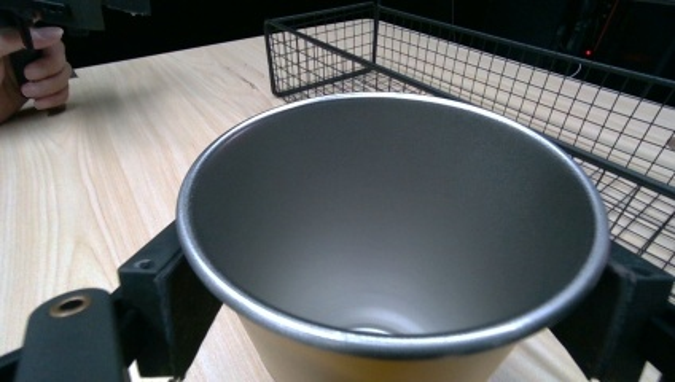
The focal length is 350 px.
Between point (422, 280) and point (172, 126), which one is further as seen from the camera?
point (172, 126)

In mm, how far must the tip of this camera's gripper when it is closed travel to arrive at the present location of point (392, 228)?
14

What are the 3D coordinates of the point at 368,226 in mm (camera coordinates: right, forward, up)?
(11, 121, -13)

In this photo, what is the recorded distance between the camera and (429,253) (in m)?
0.115

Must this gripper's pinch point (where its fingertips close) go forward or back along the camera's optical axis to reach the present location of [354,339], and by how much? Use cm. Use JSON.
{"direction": "back", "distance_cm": 6.7}

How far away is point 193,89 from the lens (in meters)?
0.400

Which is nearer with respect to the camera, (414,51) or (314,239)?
(314,239)

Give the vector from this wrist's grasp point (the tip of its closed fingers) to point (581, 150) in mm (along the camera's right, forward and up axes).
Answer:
(96, 34, 24)

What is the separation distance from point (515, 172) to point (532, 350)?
0.116 m

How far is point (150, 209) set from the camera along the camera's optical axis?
0.238 metres

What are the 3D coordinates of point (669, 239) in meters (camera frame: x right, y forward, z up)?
(0.207, 0.214, -0.030)

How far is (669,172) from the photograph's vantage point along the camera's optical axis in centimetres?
27.0

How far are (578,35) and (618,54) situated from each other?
0.225 metres

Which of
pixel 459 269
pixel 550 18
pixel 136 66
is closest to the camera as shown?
pixel 459 269

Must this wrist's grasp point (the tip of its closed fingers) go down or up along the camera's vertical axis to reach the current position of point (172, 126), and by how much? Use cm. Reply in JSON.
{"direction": "up", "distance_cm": 6.8}

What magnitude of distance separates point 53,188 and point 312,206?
0.248 meters

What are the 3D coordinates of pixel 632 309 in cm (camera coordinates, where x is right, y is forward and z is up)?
(5.2, 6.0, -2.1)

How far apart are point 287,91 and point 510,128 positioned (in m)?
0.328

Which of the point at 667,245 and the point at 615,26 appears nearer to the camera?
the point at 667,245

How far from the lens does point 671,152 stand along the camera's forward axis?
295 mm

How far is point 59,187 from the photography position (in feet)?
0.845

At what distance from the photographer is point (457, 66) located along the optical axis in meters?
0.460

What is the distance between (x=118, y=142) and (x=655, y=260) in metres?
0.405

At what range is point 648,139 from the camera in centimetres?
31.0

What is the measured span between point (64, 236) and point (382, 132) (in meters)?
0.223

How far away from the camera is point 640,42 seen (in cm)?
160.3

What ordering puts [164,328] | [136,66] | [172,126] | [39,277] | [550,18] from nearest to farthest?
[164,328], [39,277], [172,126], [136,66], [550,18]
